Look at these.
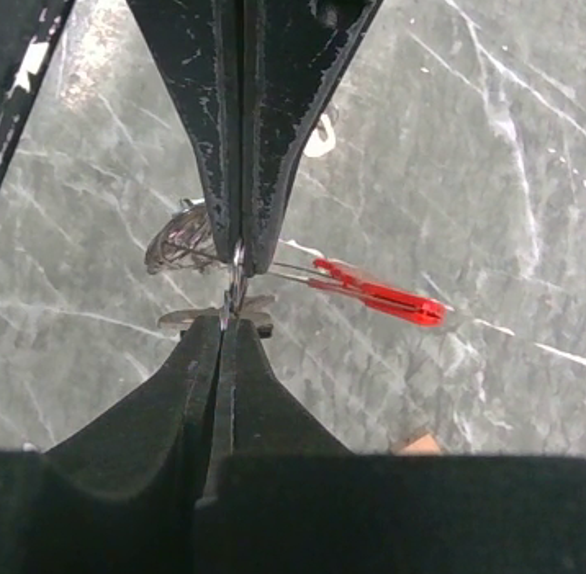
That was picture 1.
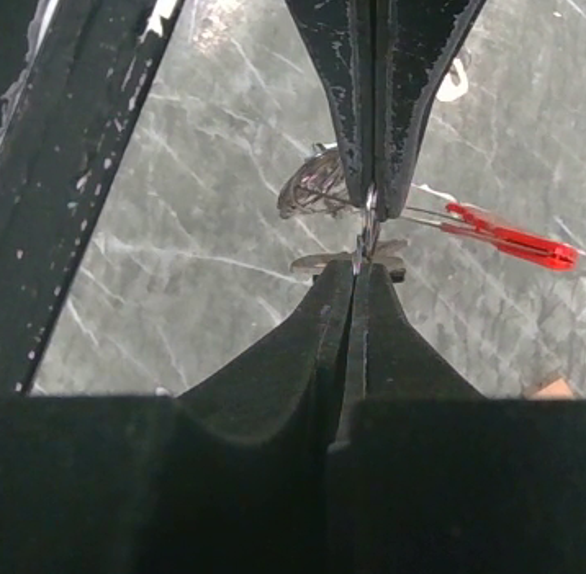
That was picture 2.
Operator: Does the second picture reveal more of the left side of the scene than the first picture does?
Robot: Yes
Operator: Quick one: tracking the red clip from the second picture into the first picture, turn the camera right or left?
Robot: Left
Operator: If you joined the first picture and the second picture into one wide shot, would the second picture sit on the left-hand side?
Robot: Yes
